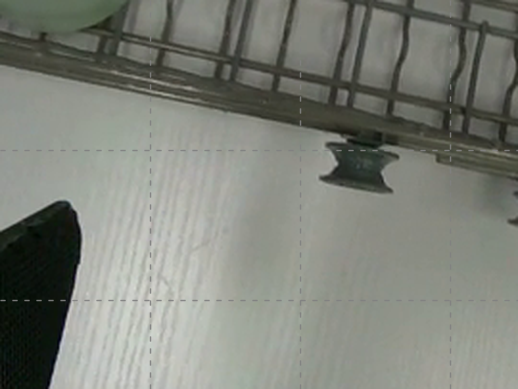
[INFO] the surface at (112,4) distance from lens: 34.7 cm
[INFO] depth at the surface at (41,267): 13.5 cm
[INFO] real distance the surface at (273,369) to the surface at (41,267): 24.9 cm
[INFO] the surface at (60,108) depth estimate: 37.1 cm
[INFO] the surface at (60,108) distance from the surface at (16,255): 25.8 cm
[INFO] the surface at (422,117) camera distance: 36.6 cm
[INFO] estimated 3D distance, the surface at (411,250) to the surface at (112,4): 18.5 cm
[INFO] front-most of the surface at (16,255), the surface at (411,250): the surface at (16,255)
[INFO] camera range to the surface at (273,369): 36.9 cm
